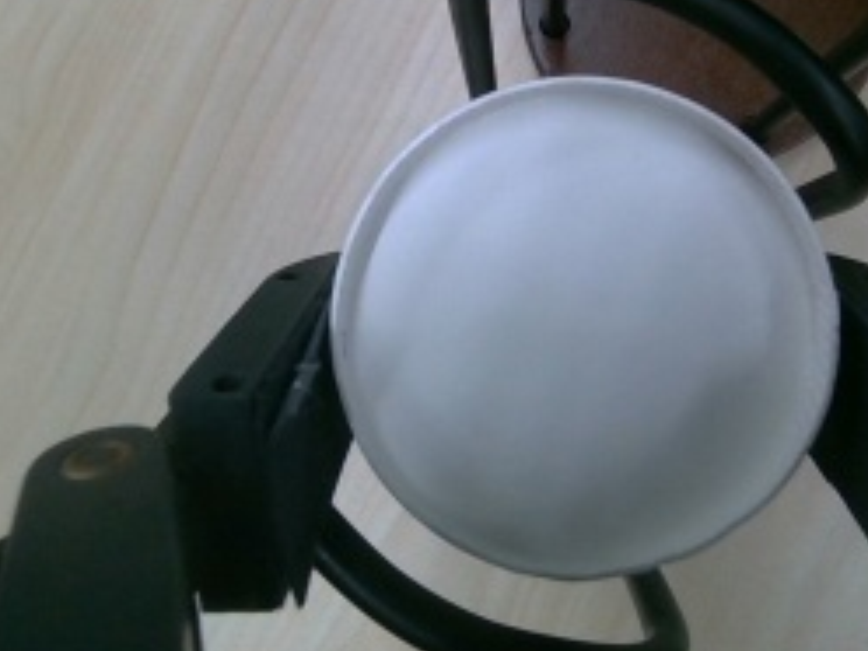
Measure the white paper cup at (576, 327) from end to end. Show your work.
Real size ~ 5.4 cm
Edges: (334, 327), (834, 327)
Size in pixels = 834 - 334 = 500 px
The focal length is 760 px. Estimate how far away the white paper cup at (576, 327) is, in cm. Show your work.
Distance from the camera = focal length * real size / size in pixels = 760 * 5.4 / 500 = 8.2 cm
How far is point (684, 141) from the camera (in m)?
0.082
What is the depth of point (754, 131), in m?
0.210
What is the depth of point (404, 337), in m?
0.082
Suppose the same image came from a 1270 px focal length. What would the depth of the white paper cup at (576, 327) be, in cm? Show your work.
Distance from the camera = focal length * real size / size in pixels = 1270 * 5.4 / 500 = 13.7 cm
